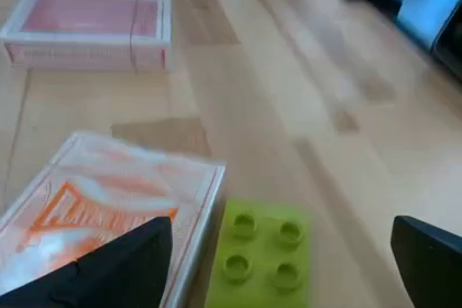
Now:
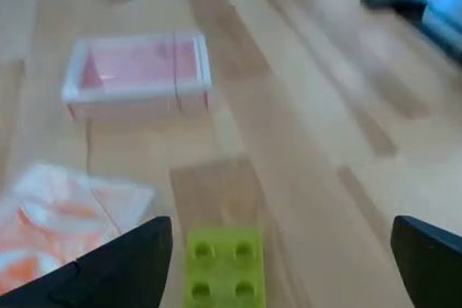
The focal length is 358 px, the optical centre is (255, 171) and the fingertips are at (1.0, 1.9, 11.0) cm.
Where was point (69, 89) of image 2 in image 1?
[10, 28]
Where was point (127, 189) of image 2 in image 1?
[58, 138]
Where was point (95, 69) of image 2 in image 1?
[44, 14]
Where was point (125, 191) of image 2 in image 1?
[56, 141]
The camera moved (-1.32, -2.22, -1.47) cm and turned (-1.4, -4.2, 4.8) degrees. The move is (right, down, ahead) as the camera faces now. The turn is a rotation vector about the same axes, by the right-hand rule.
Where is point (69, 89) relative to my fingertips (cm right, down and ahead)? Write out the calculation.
Same point in image 1: (10, 28)
Lens distortion: small
Without the rotation = (10, 28) rotated by (1.4, 4.2, -4.8) degrees = (34, 44)
Disparity in y = 44 - 89 = -45 px
Pixels from centre = 44 - 171 = -127 px
Depth = (focal length × move down - pixels from centre × move ahead) / disparity = (358 × (-2.22) - (-127) × (-1.47)) / (-45) = (-794.76 - 186.69) / (-45) = -981.45 / (-45) = 21.8 cm
Right of the camera = (x - centre x) × depth / focal length = (69 - 255) × 21.8 / 358 = -11.3 cm
Down from the camera = (y - centre y) × depth / focal length = (89 - 171) × 21.8 / 358 = -5.0 cm
From the fingertips = (right, down, depth) - fingertips = (-11.3, -5.0, 21.8) - (1.0, 1.9, 11.0) = (-12.3, -6.9, 10.8) cm
Between the fingers? no
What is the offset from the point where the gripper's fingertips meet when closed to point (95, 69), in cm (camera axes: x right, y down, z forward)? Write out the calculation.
Same point in image 1: (44, 14)
Lens distortion: small
Without the rotation = (44, 14) rotated by (1.4, 4.2, -4.8) degrees = (64, 27)
Disparity in y = 27 - 69 = -42 px
Pixels from centre = 27 - 171 = -144 px
Depth = (focal length × move down - pixels from centre × move ahead) / disparity = (358 × (-2.22) - (-144) × (-1.47)) / (-42) = (-794.76 - 211.68) / (-42) = -1006.44 / (-42) = 24.0 cm
Right of the camera = (x - centre x) × depth / focal length = (95 - 255) × 24.0 / 358 = -10.7 cm
Down from the camera = (y - centre y) × depth / focal length = (69 - 171) × 24.0 / 358 = -6.8 cm
From the fingertips = (right, down, depth) - fingertips = (-10.7, -6.8, 24.0) - (1.0, 1.9, 11.0) = (-11.7, -8.7, 13.0) cm
Between the fingers? no
